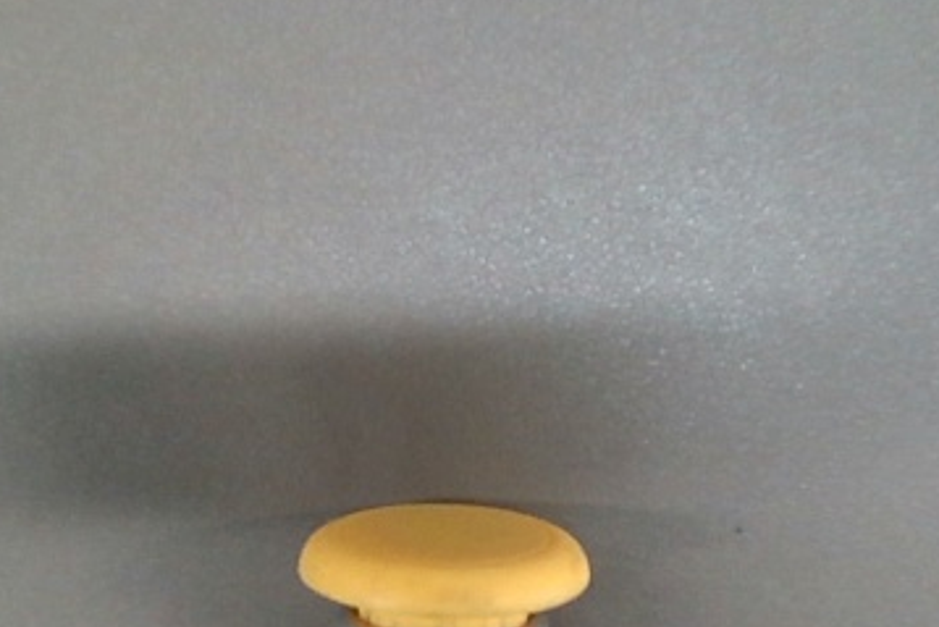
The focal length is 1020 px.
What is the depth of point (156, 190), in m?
0.152
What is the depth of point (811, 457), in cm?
16.0
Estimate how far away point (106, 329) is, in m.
0.155
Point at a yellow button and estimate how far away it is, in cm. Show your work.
Position in the image: (434, 573)
Opposite edges: (300, 573), (588, 573)
Span in the image = 588 − 300 = 288 px
True span ≈ 4.1 cm
Depth = focal length × true span / span in the image = 1020 × 4.1 / 288 = 14.5 cm
